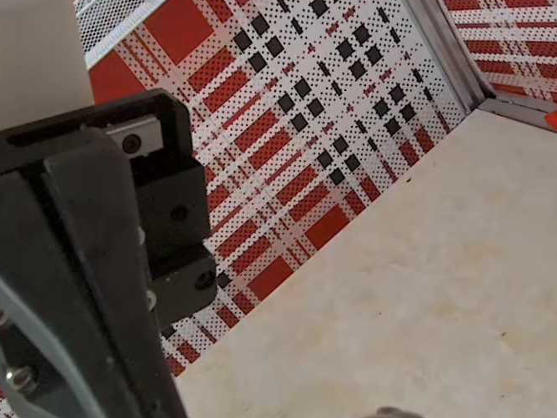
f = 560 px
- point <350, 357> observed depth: 0.614 m
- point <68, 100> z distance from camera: 0.155 m
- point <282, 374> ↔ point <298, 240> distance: 0.243 m
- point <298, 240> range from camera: 0.866 m
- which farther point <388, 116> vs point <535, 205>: point <388, 116>
